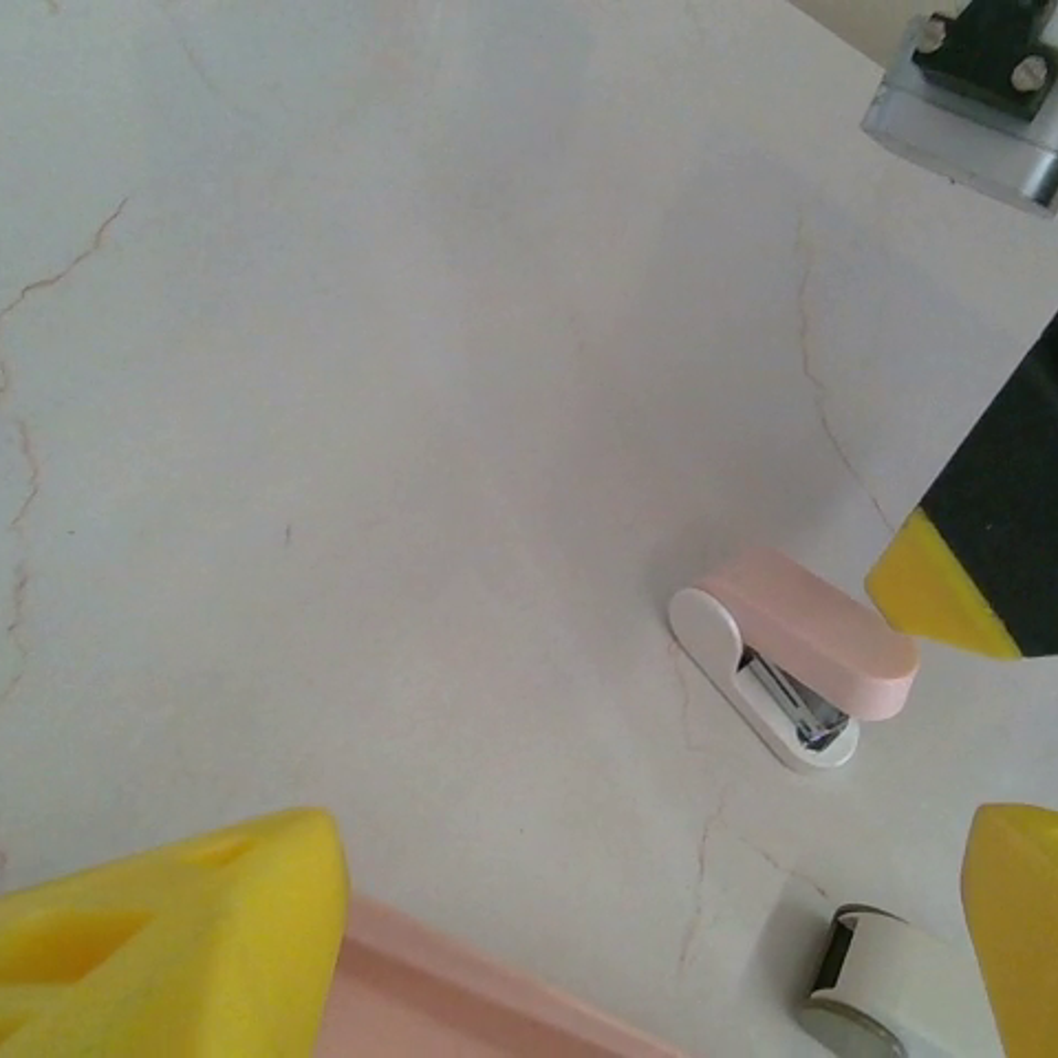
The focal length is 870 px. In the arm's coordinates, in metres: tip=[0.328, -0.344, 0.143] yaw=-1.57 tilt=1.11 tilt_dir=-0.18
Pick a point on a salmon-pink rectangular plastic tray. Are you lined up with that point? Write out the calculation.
Salmon-pink rectangular plastic tray: at (411, 990)
Where the gripper would land, going straight down: (469, 1001)
Gap right in the picture ~ -0.013 m
Gap up in the picture ~ 0.002 m
Picture right, in the arm's axes = (cos(yaw), sin(yaw)) = (cos(-1.57), sin(-1.57)) = (0.001, -1.000)
Picture up, in the arm's axes = (-sin(yaw), cos(yaw)) = (1.000, 0.001)
Move = gap right * picture right + gap up * picture up = -0.013 * (0.001, -1.000) + 0.002 * (1.000, 0.001) = (0.002, 0.013) m
Goal = tip + move = (0.328, -0.344) + (0.002, 0.013) = (0.330, -0.331) m
Distance to move = sqrt(0.002**2 + 0.013**2) = 0.013 m
Lined up (within 0.02 m)? 0.013 < 0.02, so yes
